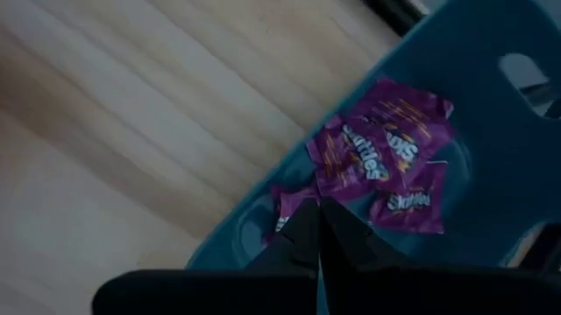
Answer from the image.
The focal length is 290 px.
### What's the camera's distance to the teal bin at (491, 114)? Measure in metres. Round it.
0.23 m

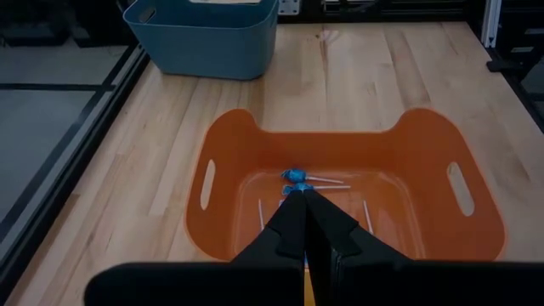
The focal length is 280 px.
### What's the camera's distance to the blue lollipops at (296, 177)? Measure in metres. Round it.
0.39 m

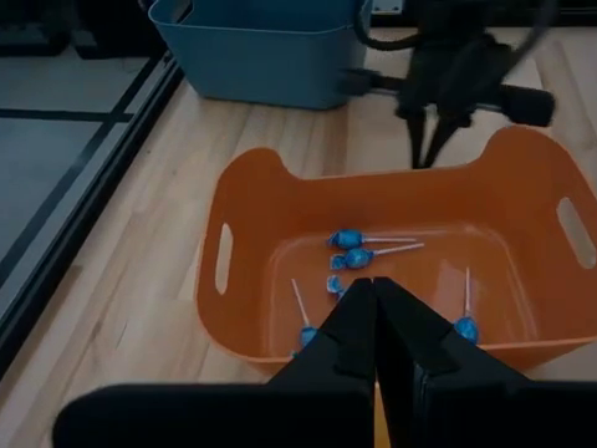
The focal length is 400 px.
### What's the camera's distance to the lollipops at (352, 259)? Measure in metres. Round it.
0.38 m

